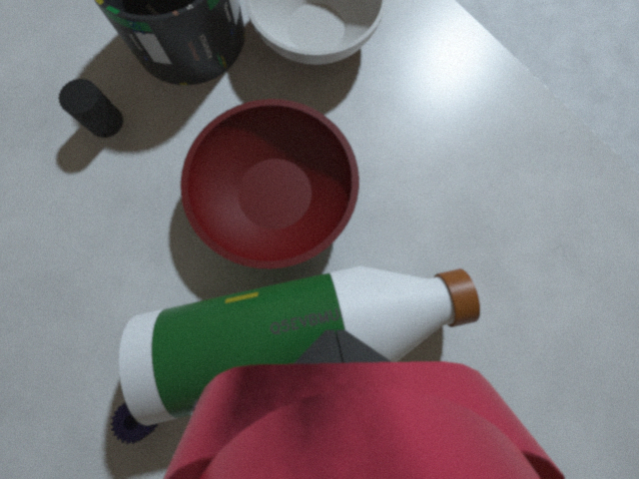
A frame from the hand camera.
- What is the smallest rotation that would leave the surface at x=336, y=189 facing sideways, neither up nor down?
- Approximately 46°.
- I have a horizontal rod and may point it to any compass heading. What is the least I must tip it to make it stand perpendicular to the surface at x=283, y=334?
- Approximately 87°.
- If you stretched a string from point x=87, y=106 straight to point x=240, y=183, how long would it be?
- Approximately 0.10 m.
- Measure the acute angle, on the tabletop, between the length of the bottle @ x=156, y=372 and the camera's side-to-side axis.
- Approximately 12°.
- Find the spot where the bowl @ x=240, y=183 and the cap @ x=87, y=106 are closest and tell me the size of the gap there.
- Approximately 0.06 m.
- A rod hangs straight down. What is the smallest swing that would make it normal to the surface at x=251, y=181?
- Approximately 0°.
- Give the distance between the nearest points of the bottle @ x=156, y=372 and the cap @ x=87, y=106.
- Approximately 0.13 m.
